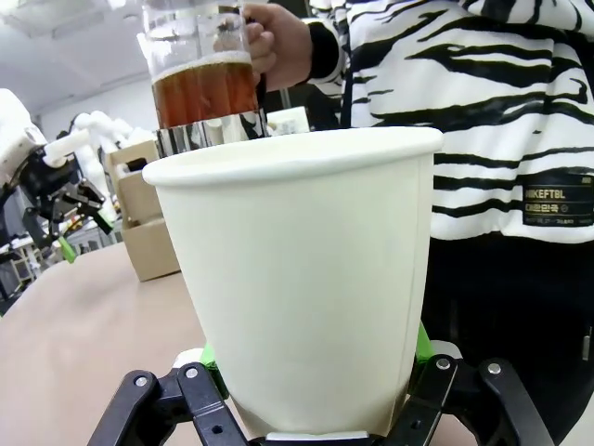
the spot at pixel (51,186) further than 80 cm from cam
Write 1 for yes and 0 for no.
Answer: 0
What's the camera-distance offset of the spot at pixel (63,419) beyond the spot at pixel (112,411)? [centimetres]
Answer: 15.2
Depth to the cup at (306,279), please. [centimetres]
Answer: 6.7
Tell me the distance from the camera to the spot at pixel (277,347). [centimetres]
Answer: 7.5
Let me know the depth of the spot at pixel (78,394). [centimetres]
Answer: 26.2
Tell me the distance from the viewpoint to the spot at pixel (252,294). [centimetres]
Answer: 7.0
Distance of the cup at (306,279) relative to the spot at pixel (277,347)? [centimetres]
Answer: 2.0
Can you tell how far the spot at pixel (143,100) is from the camera? [centimetres]
Answer: 549.0
